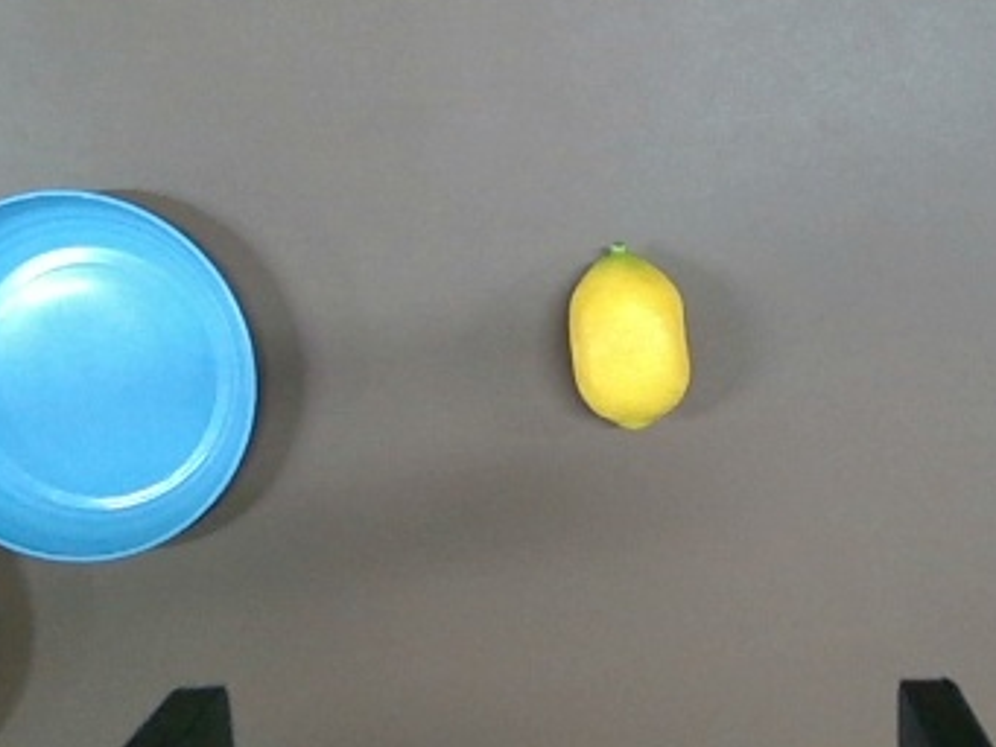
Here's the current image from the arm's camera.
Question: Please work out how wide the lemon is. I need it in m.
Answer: 0.060 meters

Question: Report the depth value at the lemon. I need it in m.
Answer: 0.554 meters

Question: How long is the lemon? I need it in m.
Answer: 0.091 meters

